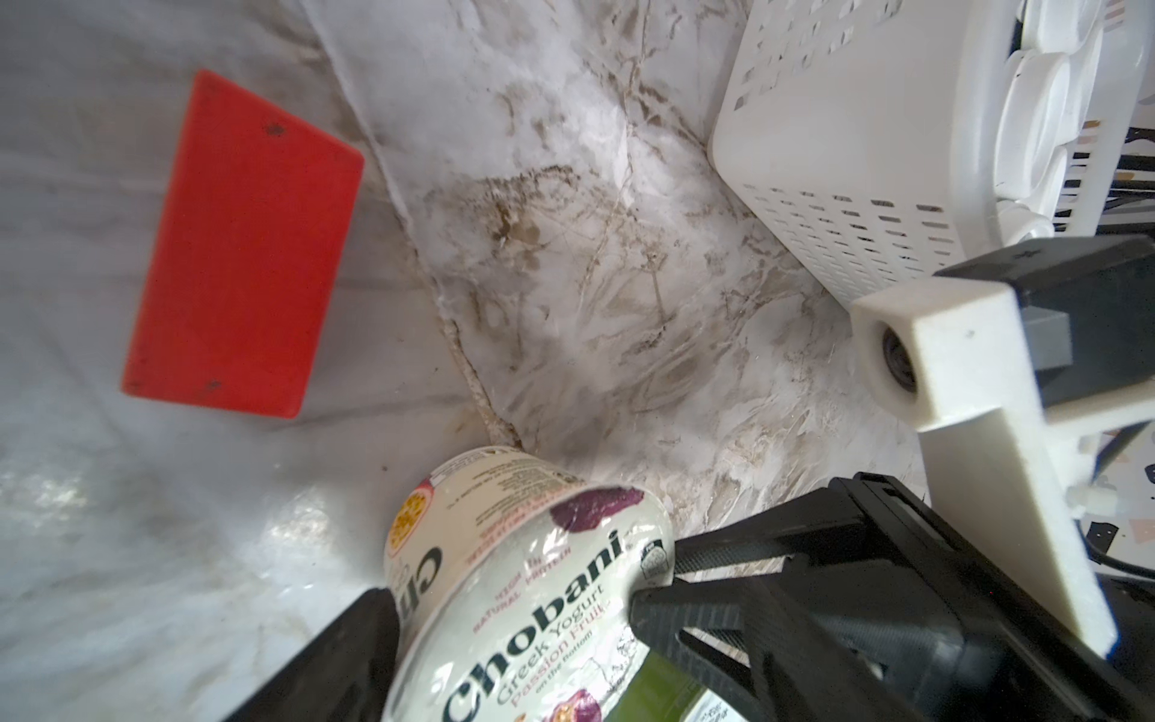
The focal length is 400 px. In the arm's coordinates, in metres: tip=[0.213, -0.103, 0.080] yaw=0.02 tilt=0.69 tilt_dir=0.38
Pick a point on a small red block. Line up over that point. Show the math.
Small red block: pixel (245, 251)
Where the gripper would land: (558, 590)
Error right in the picture ≈ -0.050 m
Error up in the picture ≈ 0.075 m
Picture right, in the arm's axes = (cos(yaw), sin(yaw)) = (cos(0.02), sin(0.02)) = (1.000, 0.020)
Picture up, in the arm's axes = (-sin(yaw), cos(yaw)) = (-0.020, 1.000)
Move = error right * picture right + error up * picture up = -0.050 * (1.000, 0.020) + 0.075 * (-0.020, 1.000) = (-0.052, 0.074) m
Goal = tip + move = (0.213, -0.103) + (-0.052, 0.074) = (0.161, -0.029) m
Length of the move = sqrt((-0.052)^2 + 0.074^2) = 0.090 m
Already lined up (within 0.02 m)? 0.090 >= 0.02, so no
